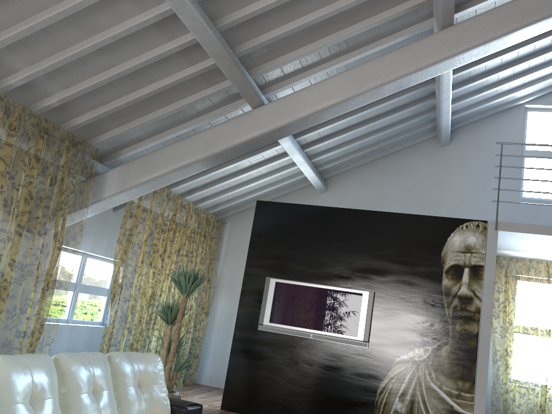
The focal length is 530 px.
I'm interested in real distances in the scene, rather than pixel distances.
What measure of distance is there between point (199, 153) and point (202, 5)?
163 centimetres

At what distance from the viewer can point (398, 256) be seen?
245 inches

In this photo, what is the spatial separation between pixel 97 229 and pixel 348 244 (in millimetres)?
3308

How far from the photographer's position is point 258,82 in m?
5.53

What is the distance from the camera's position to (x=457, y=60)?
5058mm

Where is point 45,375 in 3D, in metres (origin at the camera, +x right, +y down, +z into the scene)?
(-1.06, 0.78, 2.47)

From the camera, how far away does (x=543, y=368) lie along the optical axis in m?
14.1

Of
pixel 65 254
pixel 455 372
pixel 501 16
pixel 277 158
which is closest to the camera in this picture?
pixel 501 16

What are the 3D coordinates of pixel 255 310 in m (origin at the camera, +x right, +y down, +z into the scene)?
(-0.25, 1.28, 6.56)

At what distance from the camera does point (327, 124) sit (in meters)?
6.75

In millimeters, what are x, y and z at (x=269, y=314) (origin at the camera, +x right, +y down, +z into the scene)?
(-79, 1306, 6447)

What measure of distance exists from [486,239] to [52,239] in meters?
7.50

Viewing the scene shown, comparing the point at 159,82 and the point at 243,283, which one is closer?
the point at 159,82

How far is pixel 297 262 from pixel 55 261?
28.7 ft

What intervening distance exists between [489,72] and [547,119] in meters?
1.77

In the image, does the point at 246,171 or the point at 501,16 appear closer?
the point at 501,16

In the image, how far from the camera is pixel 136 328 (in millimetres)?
16473

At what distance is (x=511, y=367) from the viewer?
1163 centimetres

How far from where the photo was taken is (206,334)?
8.44 meters

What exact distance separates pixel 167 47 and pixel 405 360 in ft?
13.5

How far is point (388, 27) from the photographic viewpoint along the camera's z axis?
5.26 meters

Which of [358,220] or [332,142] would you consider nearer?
[358,220]

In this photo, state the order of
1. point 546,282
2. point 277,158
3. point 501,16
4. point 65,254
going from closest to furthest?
point 501,16
point 277,158
point 65,254
point 546,282
